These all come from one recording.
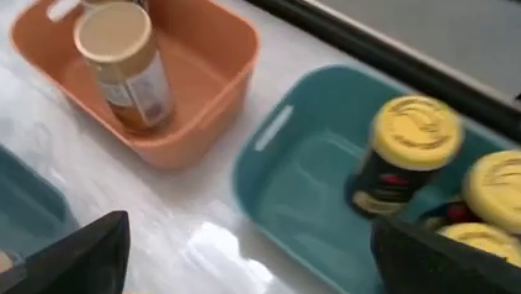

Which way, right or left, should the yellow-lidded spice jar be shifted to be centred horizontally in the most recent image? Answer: Left
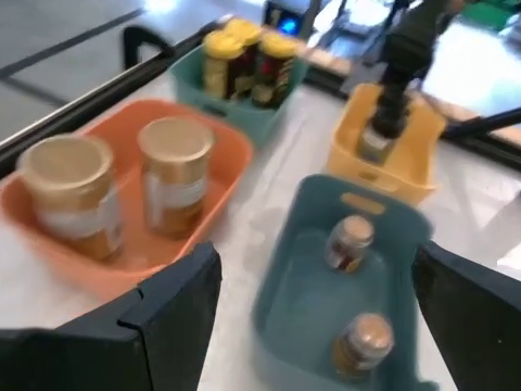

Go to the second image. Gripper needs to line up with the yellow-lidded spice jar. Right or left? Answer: Left
